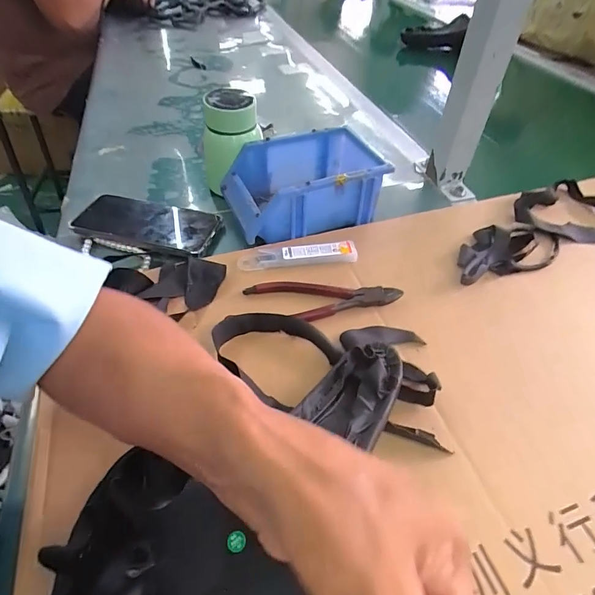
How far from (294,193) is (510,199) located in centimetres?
29.7

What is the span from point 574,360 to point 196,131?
656 millimetres

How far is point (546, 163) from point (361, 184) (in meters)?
0.95

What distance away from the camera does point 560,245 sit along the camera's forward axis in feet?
1.44

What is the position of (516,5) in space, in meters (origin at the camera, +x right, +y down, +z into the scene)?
(0.227, -0.303, 0.392)

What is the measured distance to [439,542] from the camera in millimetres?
136

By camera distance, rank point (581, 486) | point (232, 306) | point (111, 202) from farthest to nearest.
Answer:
point (111, 202)
point (232, 306)
point (581, 486)

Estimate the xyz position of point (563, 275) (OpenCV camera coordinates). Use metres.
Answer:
(0.288, -0.024, 0.410)

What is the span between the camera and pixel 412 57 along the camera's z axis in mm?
1167

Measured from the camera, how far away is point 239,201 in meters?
0.45

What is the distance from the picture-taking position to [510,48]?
42.7 cm

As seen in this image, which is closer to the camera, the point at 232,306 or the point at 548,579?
the point at 548,579

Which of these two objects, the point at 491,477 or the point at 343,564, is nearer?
the point at 343,564

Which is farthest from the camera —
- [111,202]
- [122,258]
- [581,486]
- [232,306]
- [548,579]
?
[111,202]

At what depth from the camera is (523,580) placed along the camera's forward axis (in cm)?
22.7

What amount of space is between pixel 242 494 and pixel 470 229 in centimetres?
40.8

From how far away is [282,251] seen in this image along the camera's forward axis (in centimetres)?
40.2

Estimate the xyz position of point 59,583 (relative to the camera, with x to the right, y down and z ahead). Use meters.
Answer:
(-0.109, 0.131, 0.174)

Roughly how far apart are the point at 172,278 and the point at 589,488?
379mm

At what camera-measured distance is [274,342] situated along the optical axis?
345 mm

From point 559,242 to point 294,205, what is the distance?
312 millimetres

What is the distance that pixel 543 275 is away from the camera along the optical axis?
0.41m

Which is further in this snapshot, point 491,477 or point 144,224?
point 144,224
